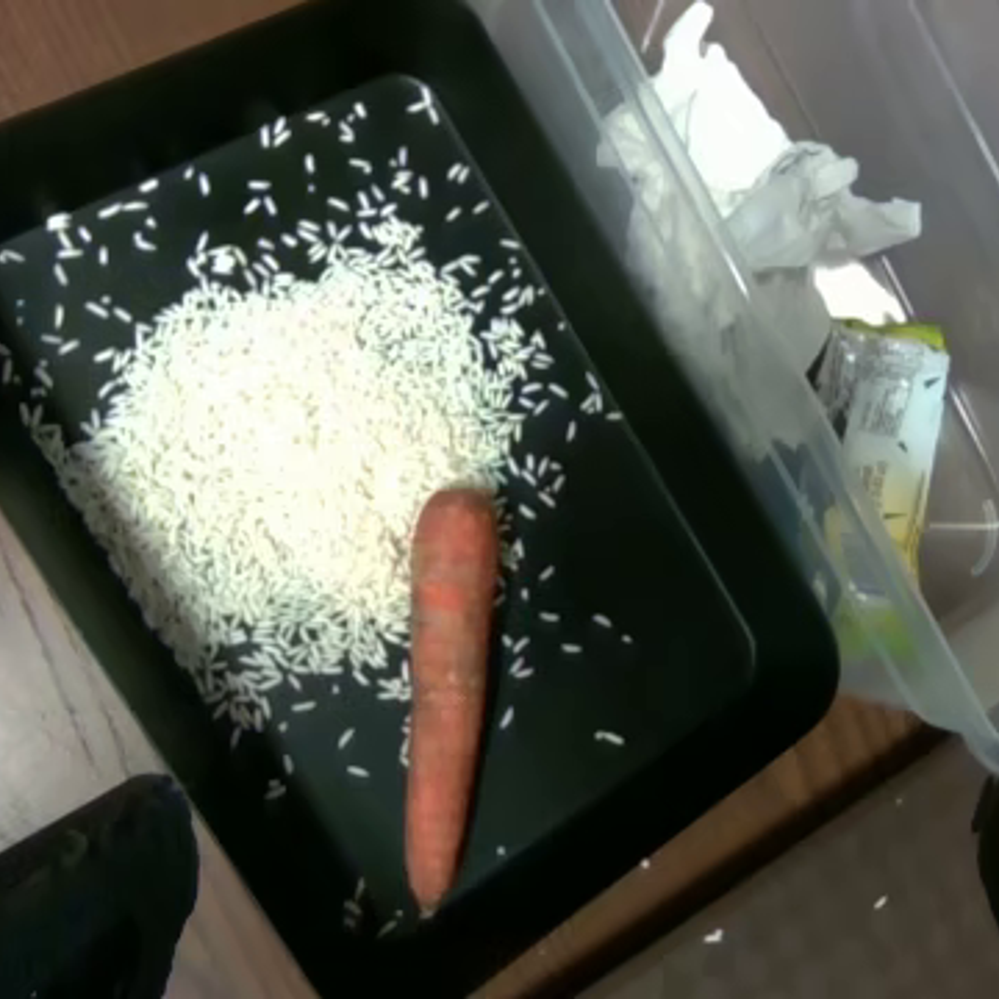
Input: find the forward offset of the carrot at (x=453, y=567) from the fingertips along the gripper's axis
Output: 16.5 cm
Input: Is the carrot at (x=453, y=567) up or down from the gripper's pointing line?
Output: down
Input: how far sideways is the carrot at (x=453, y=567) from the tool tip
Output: left 3.8 cm
